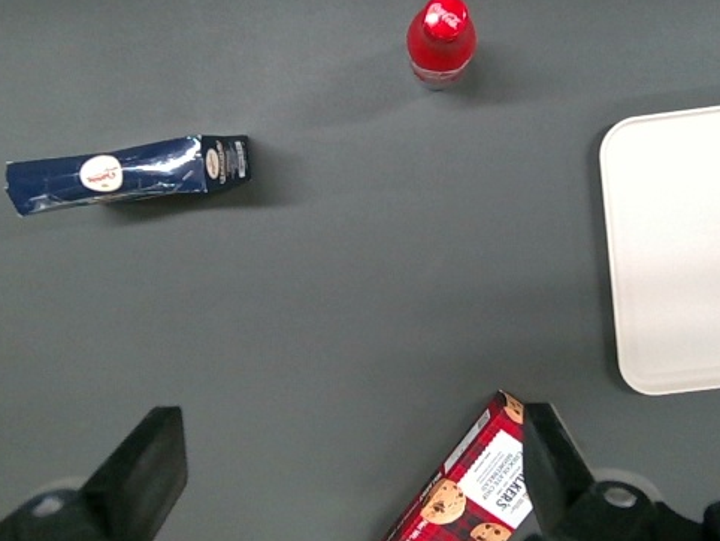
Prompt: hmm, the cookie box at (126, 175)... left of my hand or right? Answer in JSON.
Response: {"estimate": "left"}

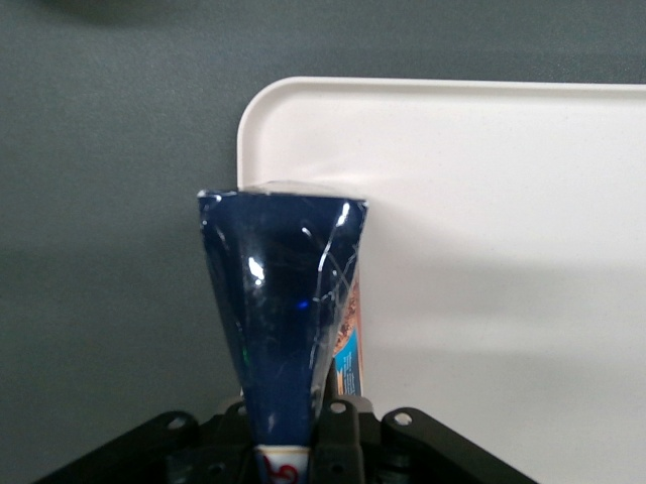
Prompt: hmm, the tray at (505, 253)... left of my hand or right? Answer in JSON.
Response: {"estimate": "right"}

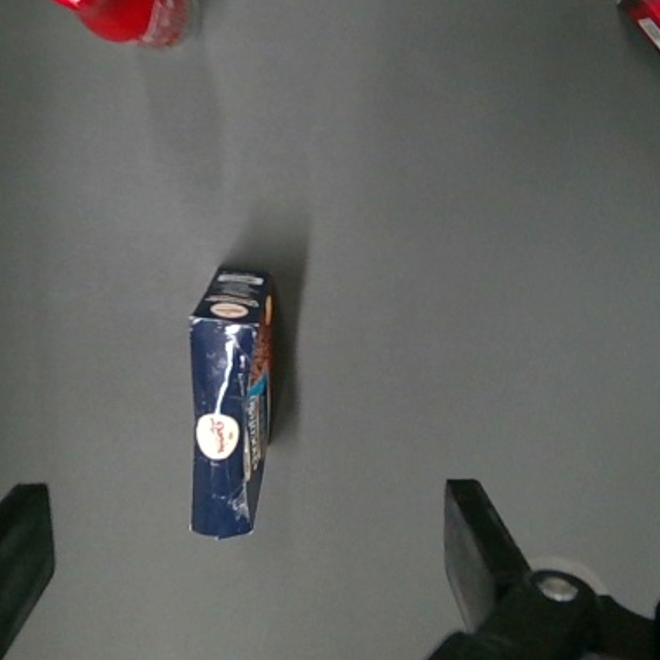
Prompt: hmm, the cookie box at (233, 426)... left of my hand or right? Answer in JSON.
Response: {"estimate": "left"}

